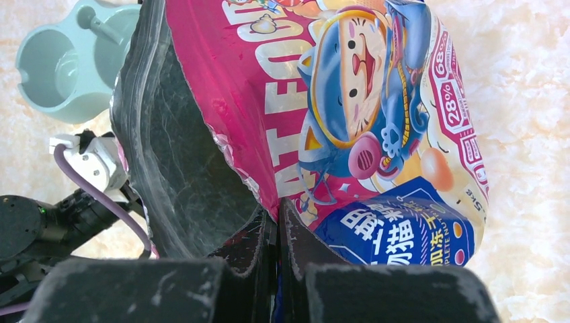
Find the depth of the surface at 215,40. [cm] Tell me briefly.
Looking through the camera, the surface at 215,40 is about 12.9 cm away.

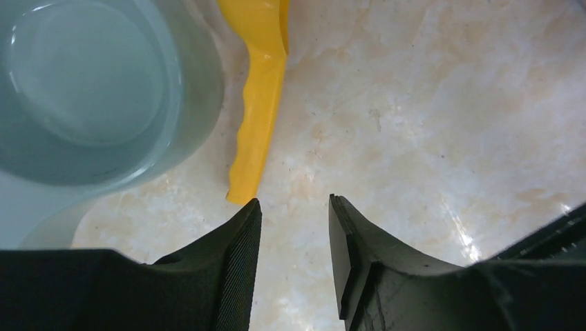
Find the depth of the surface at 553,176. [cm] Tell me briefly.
Looking through the camera, the surface at 553,176 is about 27.5 cm away.

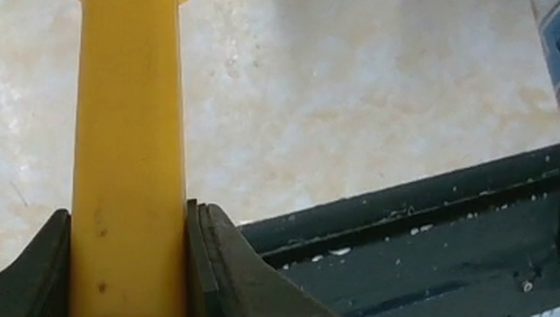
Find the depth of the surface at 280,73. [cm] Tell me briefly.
Looking through the camera, the surface at 280,73 is about 41.1 cm away.

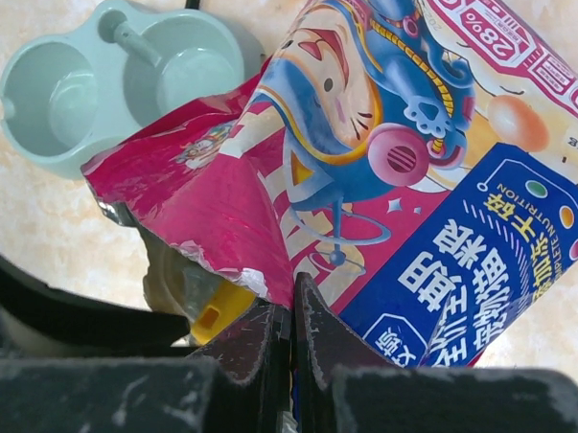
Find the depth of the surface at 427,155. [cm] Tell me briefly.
Looking through the camera, the surface at 427,155 is about 18.7 cm away.

